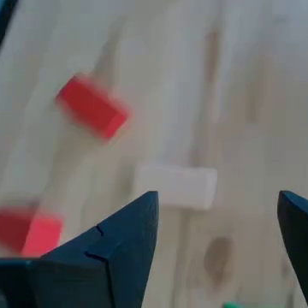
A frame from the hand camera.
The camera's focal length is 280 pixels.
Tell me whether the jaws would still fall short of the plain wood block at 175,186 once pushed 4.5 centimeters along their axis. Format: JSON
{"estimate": true}
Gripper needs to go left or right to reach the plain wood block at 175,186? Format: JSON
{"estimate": "left"}
